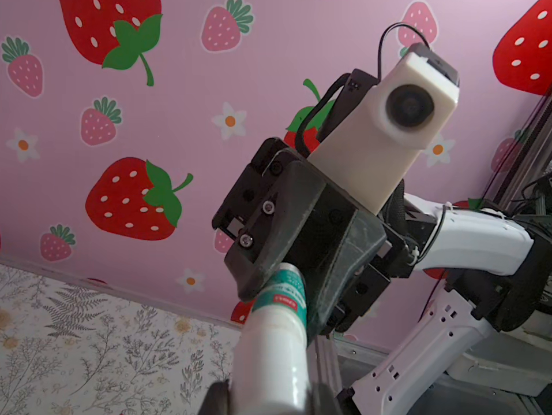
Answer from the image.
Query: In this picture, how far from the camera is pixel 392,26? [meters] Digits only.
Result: 0.585
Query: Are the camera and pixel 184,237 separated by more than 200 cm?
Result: nope
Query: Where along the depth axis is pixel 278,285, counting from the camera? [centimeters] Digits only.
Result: 13.7
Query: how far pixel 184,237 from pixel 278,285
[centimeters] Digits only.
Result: 64.9
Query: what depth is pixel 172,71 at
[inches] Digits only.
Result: 25.0
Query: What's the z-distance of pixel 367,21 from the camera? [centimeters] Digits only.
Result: 59.2
